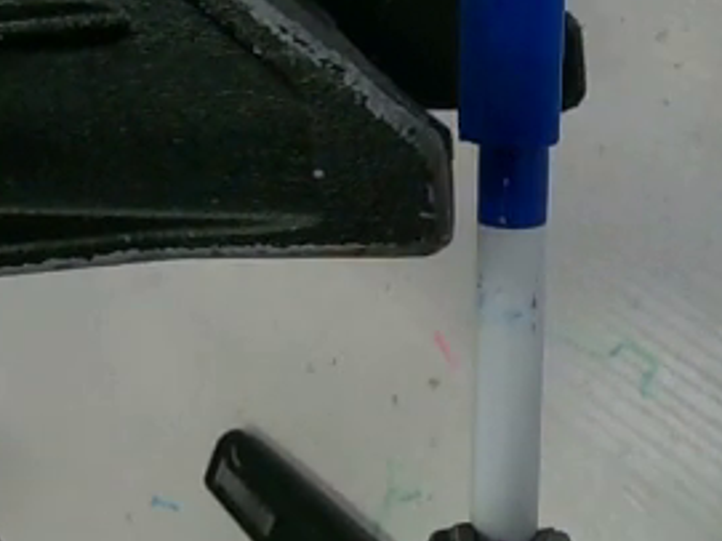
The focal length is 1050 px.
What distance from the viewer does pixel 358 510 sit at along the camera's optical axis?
0.31 m

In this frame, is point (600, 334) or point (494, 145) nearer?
point (494, 145)

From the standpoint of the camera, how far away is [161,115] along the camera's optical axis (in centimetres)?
10.7

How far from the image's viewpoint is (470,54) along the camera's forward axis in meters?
0.12

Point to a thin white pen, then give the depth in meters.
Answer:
[504,385], 0.132 meters

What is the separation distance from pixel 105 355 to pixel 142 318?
0.03m

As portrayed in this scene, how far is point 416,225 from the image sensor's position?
0.343ft

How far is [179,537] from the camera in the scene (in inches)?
14.49

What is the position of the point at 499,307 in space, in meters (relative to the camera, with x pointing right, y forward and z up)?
(0.017, 0.131, -0.005)

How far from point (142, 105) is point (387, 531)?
216 millimetres

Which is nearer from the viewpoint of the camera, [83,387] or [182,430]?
[182,430]

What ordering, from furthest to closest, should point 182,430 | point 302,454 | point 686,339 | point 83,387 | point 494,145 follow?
point 83,387
point 182,430
point 302,454
point 686,339
point 494,145

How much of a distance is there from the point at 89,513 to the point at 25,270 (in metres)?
0.31

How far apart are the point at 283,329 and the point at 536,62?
8.87 inches

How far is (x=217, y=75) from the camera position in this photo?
0.342 feet

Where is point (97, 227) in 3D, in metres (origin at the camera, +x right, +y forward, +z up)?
(-0.027, 0.114, 0.004)

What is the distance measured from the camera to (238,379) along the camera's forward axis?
35.2 centimetres

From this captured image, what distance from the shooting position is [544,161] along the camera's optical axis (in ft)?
0.41
